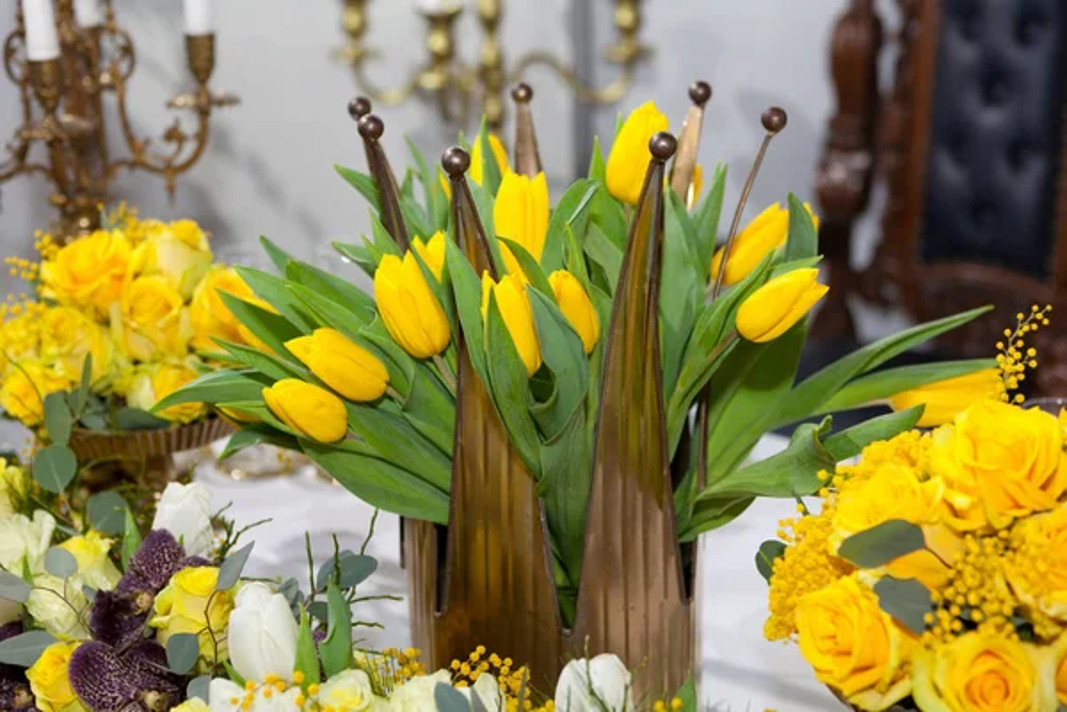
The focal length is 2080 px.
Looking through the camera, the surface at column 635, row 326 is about 1.22 m away.
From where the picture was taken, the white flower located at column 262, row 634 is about 1.17 m away.
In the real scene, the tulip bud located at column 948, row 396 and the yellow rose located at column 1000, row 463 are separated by 0.30 m, point to point.
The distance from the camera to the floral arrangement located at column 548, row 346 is 1.24 m.
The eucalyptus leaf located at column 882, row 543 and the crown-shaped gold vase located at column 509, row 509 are 0.27 m apart.
